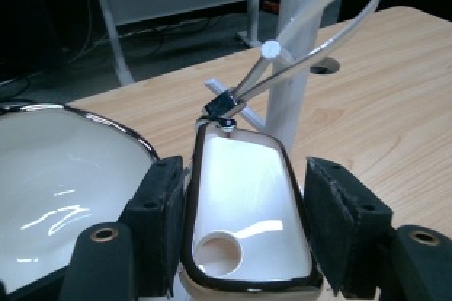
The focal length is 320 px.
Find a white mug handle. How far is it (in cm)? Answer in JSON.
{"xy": [244, 223], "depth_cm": 9.1}
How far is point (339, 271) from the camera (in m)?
0.078
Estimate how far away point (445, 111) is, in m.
0.341
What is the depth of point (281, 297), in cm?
8.1
